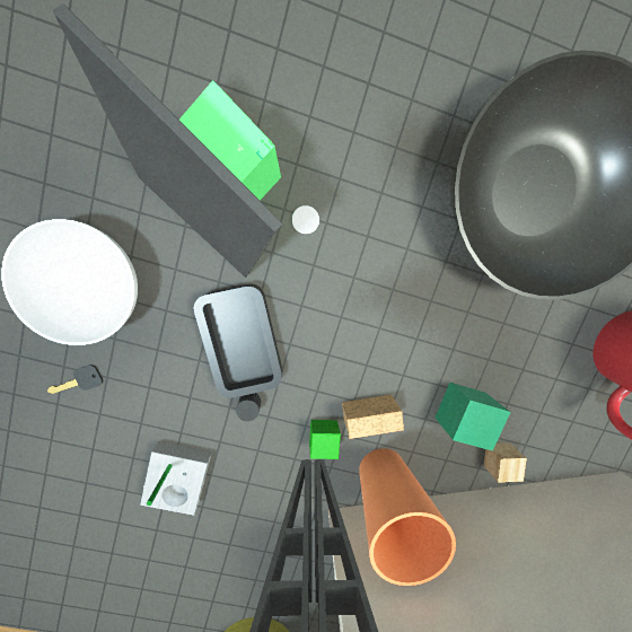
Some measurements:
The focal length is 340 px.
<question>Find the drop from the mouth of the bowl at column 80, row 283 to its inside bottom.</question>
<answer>1.3 inches.</answer>
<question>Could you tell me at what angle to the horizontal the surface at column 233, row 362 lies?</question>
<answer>0 degrees.</answer>
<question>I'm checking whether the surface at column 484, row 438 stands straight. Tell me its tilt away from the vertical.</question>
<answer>90 degrees.</answer>
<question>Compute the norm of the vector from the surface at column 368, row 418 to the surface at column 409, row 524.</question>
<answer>4.4 inches.</answer>
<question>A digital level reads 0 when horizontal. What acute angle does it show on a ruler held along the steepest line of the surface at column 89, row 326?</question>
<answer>53 degrees.</answer>
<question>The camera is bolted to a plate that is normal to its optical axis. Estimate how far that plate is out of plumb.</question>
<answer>77 degrees.</answer>
